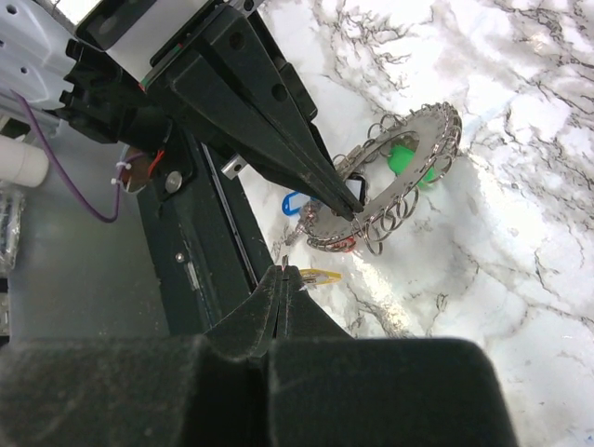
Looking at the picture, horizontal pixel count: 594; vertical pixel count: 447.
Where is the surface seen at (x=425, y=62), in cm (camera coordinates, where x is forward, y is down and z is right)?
(32.8, -14.5, 11.6)

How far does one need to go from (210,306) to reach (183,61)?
28.7 centimetres

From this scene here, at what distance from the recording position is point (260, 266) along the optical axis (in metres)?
0.382

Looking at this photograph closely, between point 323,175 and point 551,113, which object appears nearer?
point 323,175

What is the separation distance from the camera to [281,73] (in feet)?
0.712

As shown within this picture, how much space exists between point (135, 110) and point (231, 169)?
265 millimetres

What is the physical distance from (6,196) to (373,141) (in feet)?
2.386

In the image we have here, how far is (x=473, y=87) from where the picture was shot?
11.84 inches

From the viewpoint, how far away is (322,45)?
398 mm

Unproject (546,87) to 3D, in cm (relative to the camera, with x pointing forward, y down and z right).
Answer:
(27.2, -10.3, 18.8)

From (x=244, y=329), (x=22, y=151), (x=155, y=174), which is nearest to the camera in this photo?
(x=244, y=329)

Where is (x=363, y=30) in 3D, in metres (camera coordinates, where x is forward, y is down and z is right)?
(0.372, -0.198, 0.069)

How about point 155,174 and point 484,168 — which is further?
point 155,174

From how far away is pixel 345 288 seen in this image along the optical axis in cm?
32.4

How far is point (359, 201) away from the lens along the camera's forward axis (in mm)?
214

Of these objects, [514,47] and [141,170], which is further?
[141,170]

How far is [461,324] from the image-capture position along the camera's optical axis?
0.269 m

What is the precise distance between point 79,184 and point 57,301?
0.194m

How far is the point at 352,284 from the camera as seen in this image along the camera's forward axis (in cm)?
32.1

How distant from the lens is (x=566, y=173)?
253 millimetres

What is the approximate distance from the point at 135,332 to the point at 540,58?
1.666 ft

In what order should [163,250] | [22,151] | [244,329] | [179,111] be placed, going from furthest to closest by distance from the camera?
[22,151] → [163,250] → [179,111] → [244,329]

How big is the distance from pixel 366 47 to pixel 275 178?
207 millimetres
